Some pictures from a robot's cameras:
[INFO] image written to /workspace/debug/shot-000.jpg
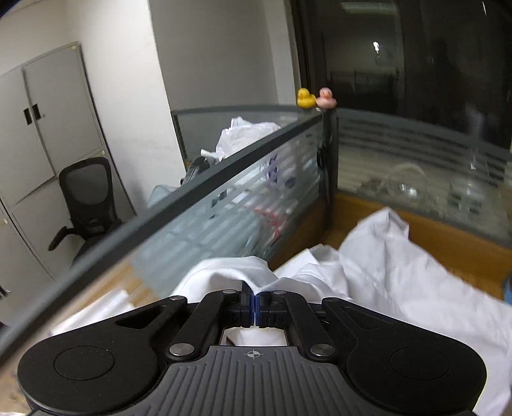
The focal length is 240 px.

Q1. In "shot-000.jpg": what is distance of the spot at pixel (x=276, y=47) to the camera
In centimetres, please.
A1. 121.6 cm

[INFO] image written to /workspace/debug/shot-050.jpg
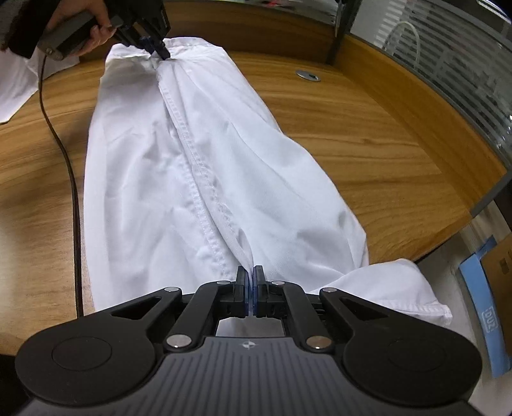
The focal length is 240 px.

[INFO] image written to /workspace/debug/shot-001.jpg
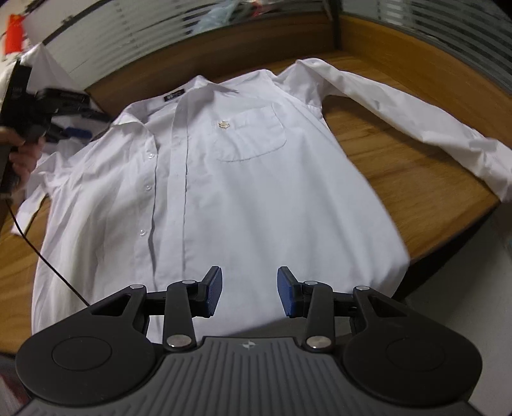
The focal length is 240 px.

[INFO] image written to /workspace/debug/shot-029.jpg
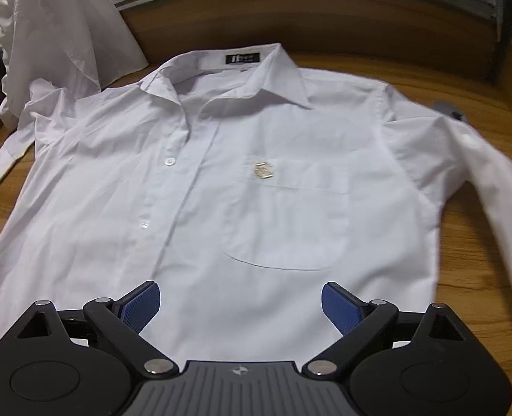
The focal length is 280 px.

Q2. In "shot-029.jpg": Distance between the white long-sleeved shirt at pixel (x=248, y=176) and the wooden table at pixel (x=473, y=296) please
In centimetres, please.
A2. 25.9 cm

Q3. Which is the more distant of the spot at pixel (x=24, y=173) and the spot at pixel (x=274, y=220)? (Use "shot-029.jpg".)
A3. The spot at pixel (x=24, y=173)

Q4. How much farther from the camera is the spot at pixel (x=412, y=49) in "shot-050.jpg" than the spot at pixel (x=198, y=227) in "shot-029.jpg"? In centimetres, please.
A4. 6.9 cm

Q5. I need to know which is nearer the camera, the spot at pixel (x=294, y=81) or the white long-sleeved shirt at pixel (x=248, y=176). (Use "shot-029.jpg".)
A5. The white long-sleeved shirt at pixel (x=248, y=176)

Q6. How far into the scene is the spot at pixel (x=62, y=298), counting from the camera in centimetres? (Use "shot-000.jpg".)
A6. 14.2 cm

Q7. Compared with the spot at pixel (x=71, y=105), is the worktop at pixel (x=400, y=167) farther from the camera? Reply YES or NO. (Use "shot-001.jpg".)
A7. NO

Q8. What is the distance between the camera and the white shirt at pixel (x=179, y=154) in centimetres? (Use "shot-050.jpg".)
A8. 19.0 cm

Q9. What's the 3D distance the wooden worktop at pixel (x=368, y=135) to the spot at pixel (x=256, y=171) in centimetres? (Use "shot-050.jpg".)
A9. 26.0 cm

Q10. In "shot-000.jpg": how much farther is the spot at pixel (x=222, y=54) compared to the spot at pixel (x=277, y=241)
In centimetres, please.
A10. 51.7 cm

